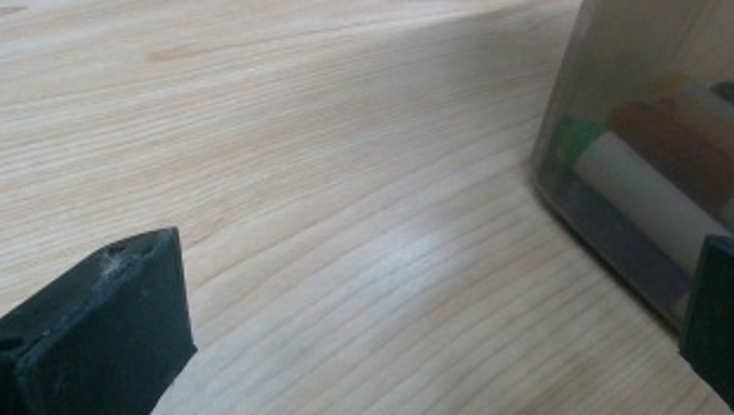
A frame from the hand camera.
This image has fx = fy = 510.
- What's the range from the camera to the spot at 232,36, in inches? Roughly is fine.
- ~9 in
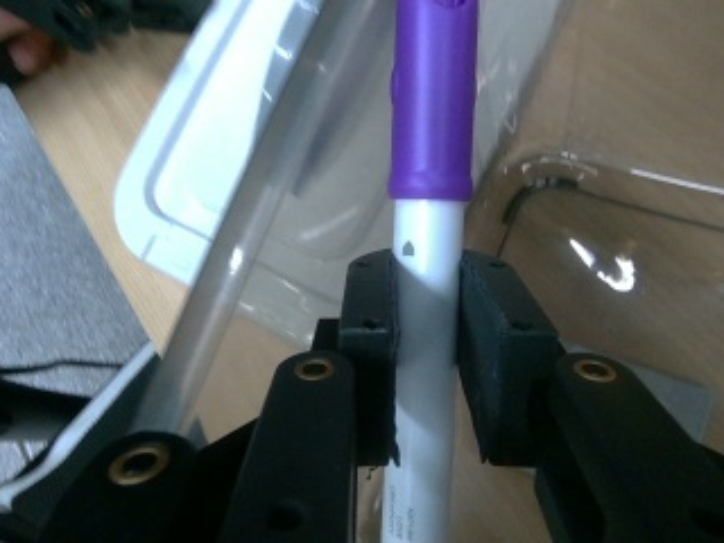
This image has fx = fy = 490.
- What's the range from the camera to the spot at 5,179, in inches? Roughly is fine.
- ~47 in
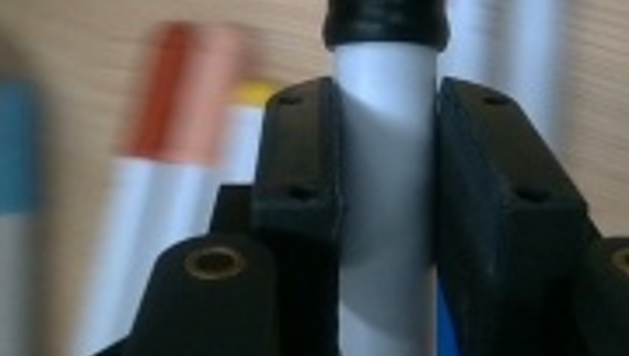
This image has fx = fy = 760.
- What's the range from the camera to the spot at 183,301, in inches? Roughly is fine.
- ~3 in
